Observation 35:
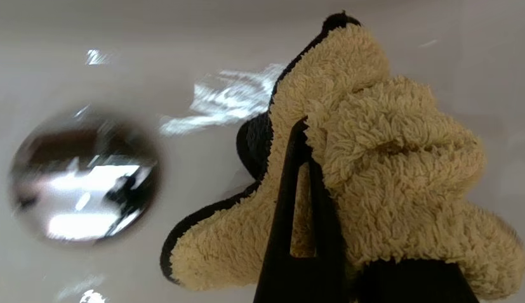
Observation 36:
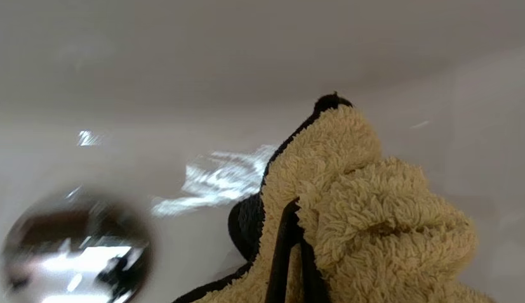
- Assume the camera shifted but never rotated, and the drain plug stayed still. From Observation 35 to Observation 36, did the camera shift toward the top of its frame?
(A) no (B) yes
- (B)
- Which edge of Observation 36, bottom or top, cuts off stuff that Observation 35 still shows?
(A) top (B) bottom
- (B)
